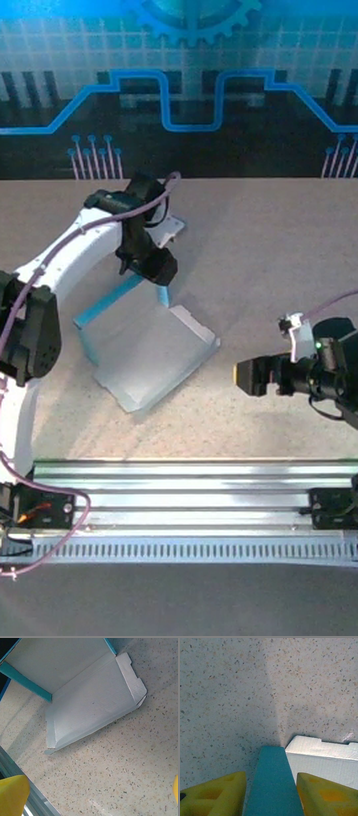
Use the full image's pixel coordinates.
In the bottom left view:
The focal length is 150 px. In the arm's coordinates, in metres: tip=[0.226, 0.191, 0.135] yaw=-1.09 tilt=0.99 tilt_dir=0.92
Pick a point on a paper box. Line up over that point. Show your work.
Paper box: at (90, 708)
Where the gripper would land: (152, 785)
Gap right in the picture ≈ -0.101 m
Gap up in the picture ≈ 0.148 m
Picture right, in the arm's axes = (cos(yaw), sin(yaw)) = (cos(-1.09), sin(-1.09)) = (0.462, -0.887)
Picture up, in the arm's axes = (-sin(yaw), cos(yaw)) = (0.887, 0.462)
Move = gap right × picture right + gap up × picture up = -0.101 × (0.462, -0.887) + 0.148 × (0.887, 0.462) = (0.085, 0.158) m
New position = tip + move = (0.226, 0.191) + (0.085, 0.158) = (0.311, 0.349) m
Length of the move = √(0.085² + 0.158²) = 0.179 m
Lined up to begin with (within 0.02 m)? 0.179 ≥ 0.02, so no
